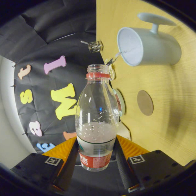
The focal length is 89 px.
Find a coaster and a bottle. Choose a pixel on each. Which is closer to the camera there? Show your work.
Coaster: at (145, 102), depth ≈ 27.8 cm
Bottle: at (96, 114), depth ≈ 9.8 cm
Compare the depths: 9.8 < 27.8
Closer: bottle
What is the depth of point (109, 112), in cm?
10.0
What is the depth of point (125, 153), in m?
0.078
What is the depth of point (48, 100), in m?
0.893
